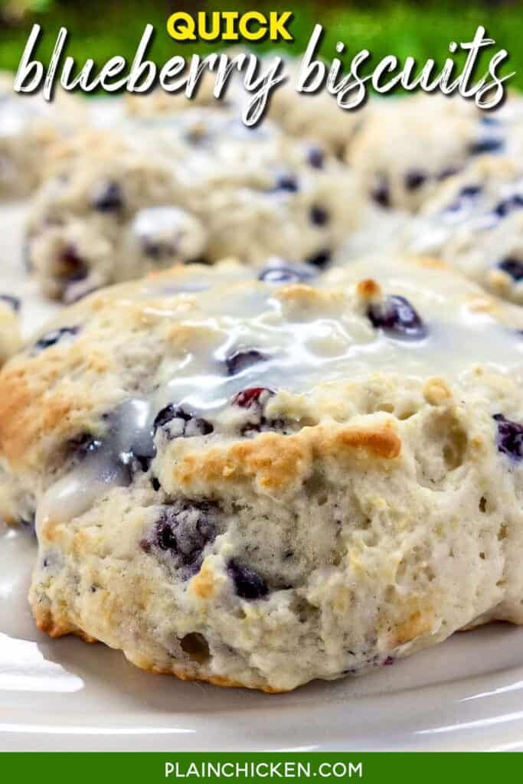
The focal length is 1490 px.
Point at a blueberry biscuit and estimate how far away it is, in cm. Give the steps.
Pixel: (184, 203)
Endpoints: (31, 222), (351, 182)
Apparent span = √((351 − 31)² + (222 − 182)²) = 322 px
Actual span ≈ 7.0 cm
Distance from the camera = focal length × actual span / apparent span = 1490 × 7.0 / 322 = 32.4 cm
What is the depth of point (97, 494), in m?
0.222
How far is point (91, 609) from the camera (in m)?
0.213
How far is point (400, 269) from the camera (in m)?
0.262
